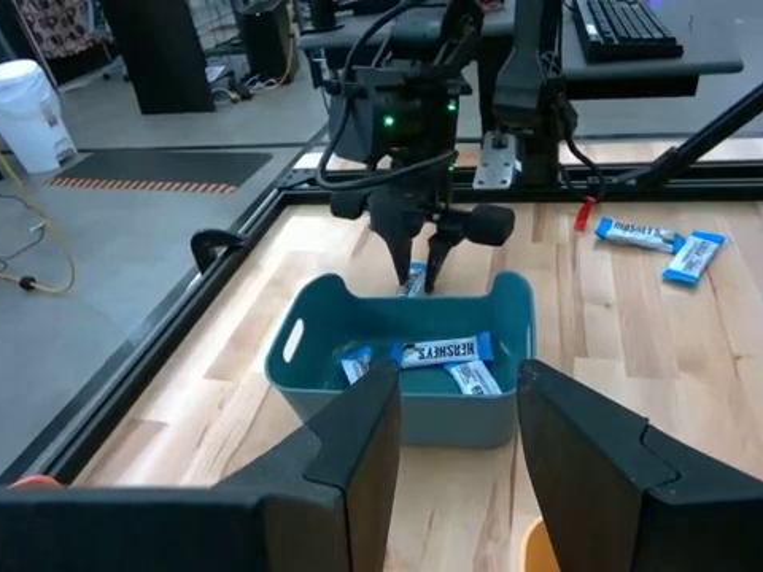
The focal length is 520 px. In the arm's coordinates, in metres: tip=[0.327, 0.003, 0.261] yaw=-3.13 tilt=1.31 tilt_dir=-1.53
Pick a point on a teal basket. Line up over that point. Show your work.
Teal basket: at (452, 420)
Where the gripper would land: below the picture
Offset right in the picture ≈ -0.005 m
Offset up in the picture ≈ 0.168 m
Picture right, in the arm's axes = (cos(yaw), sin(yaw)) = (cos(-3.13), sin(-3.13)) = (-1.000, -0.012)
Picture up, in the arm's axes = (-sin(yaw), cos(yaw)) = (0.012, -1.000)
Move = offset right × picture right + offset up × picture up = -0.005 × (-1.000, -0.012) + 0.168 × (0.012, -1.000) = (0.007, -0.168) m
New position = tip + move = (0.327, 0.003) + (0.007, -0.168) = (0.334, -0.165) m
Length of the move = √(0.007² + (-0.168)²) = 0.168 m
Lined up already (within 0.02 m)? 0.168 ≥ 0.02, so no
